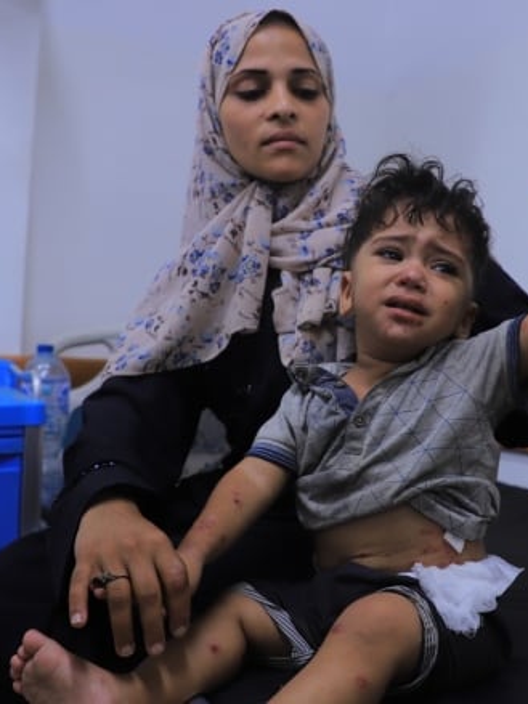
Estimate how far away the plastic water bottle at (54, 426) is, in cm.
180.0
